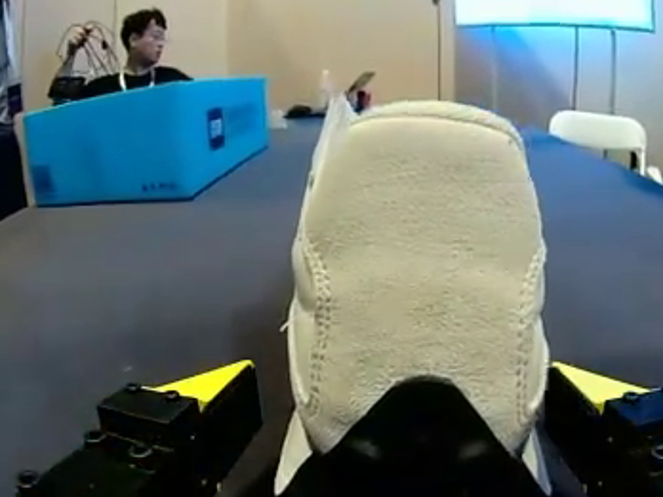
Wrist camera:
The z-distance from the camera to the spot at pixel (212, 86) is 50.7cm.
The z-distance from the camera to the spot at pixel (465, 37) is 194.1cm.
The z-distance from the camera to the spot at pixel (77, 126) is 44.3cm.
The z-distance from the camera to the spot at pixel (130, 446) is 6.4cm.
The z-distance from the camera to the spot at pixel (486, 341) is 7.0cm.
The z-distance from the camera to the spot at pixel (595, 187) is 42.5cm.
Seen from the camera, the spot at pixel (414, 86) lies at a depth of 219.9cm.
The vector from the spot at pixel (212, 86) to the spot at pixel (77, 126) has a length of 19.9cm.
